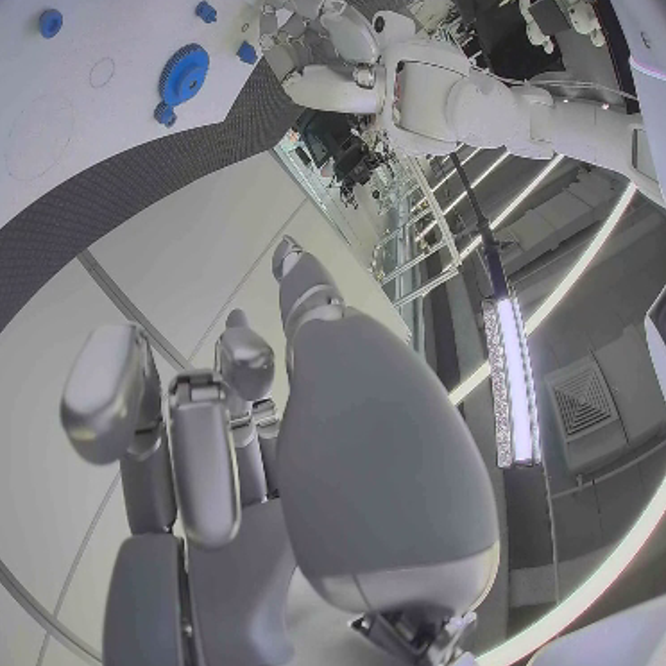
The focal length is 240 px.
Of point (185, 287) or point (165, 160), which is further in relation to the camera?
point (185, 287)

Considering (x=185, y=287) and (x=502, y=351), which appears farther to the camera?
(x=185, y=287)

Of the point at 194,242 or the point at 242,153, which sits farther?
the point at 194,242

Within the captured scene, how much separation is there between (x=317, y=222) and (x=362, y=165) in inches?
29.37

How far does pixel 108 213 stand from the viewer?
0.758 feet

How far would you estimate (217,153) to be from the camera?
40.4 centimetres

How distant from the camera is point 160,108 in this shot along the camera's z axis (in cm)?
18.1

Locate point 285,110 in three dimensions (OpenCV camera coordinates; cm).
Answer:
(-10.6, -44.2, 49.7)

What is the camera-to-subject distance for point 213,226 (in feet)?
3.179

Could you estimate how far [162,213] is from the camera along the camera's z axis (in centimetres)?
81.7

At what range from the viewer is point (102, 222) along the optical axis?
230 millimetres

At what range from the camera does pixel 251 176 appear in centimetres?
109.4

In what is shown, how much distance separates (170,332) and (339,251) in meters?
0.965

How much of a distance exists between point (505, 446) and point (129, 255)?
1324 millimetres

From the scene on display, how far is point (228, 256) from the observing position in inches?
39.89

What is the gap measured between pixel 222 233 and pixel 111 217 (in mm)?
807

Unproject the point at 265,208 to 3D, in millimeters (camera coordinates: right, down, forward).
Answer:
(-333, -513, 1146)

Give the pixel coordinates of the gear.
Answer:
[179,72]
